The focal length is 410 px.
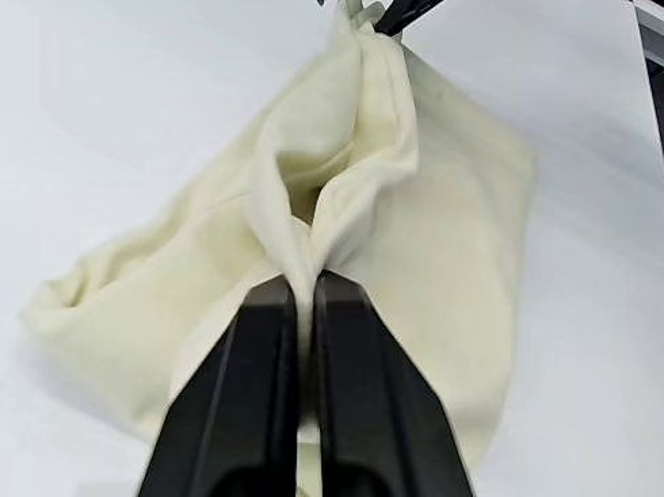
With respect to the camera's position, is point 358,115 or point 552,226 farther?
point 552,226

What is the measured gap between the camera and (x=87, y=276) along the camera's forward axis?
14.4cm

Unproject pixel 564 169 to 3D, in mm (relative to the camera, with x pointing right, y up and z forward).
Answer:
(162, 54, 289)

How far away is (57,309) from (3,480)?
5.1 cm

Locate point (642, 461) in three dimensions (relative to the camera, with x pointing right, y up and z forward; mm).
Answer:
(137, -93, 173)

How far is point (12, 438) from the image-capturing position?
11.8cm

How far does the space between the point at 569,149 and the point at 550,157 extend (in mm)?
28

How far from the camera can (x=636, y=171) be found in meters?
0.320

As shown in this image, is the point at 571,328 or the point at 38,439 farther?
the point at 571,328

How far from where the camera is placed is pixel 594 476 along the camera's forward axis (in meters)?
0.163

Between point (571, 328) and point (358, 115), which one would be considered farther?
point (571, 328)

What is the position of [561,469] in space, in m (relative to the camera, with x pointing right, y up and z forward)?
(0.094, -0.090, 0.161)

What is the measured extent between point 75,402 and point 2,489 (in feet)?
0.090

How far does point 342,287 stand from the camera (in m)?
0.078

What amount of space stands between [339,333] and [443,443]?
0.075 ft

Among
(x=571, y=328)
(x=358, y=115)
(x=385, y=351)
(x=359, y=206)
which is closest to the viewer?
(x=385, y=351)

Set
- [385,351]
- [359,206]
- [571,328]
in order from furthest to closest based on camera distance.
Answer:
1. [571,328]
2. [359,206]
3. [385,351]

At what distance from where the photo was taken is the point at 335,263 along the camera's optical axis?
9.7 cm

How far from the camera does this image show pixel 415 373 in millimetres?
64

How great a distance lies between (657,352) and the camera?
21.6cm

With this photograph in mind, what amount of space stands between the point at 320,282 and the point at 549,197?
23.4cm

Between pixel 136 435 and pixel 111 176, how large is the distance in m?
0.109

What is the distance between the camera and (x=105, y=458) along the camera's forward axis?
0.395 feet
